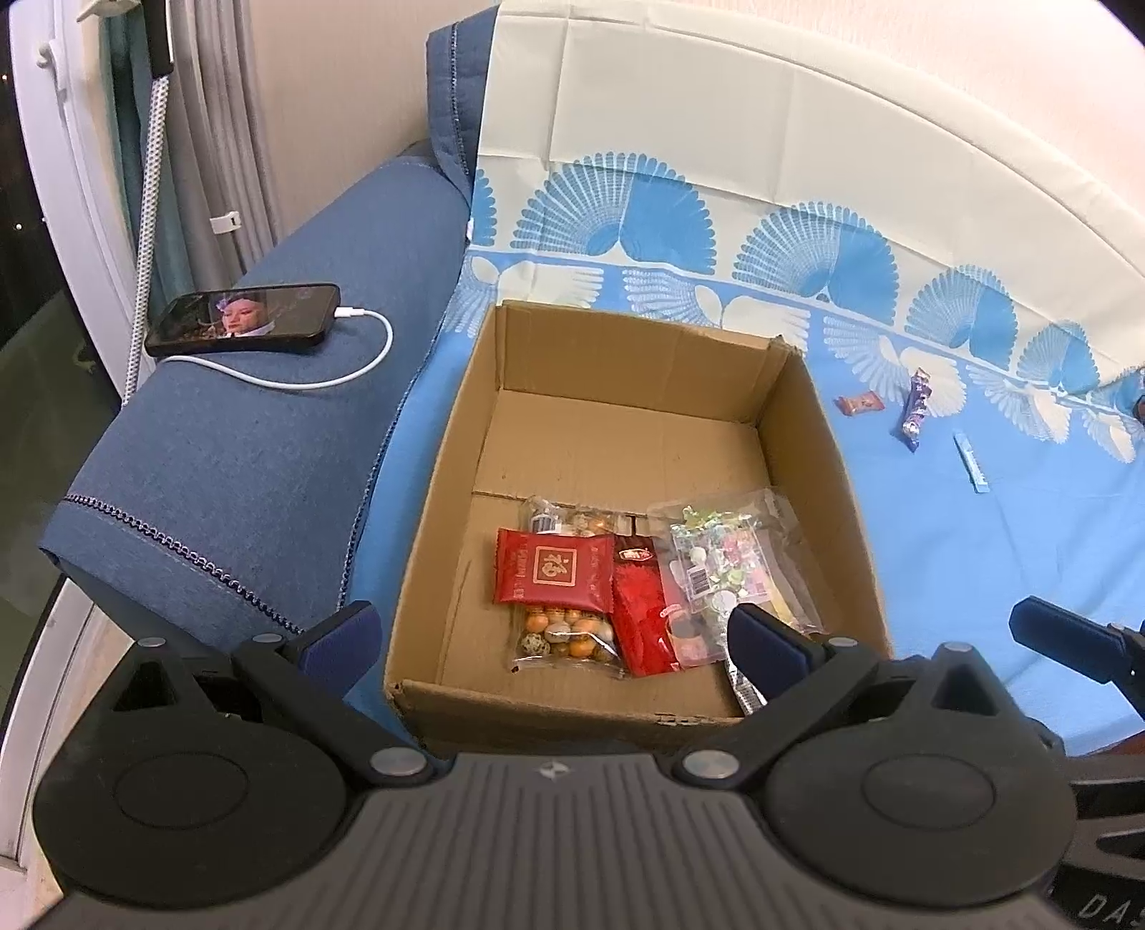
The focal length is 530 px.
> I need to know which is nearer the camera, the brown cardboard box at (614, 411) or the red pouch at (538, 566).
The red pouch is in front.
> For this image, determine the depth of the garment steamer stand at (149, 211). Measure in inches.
The camera is 19.3in from the garment steamer stand at (149, 211).
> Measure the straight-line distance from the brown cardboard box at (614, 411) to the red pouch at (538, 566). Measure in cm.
21.1cm
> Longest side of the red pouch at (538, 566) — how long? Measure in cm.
Best guess, 7.9cm.
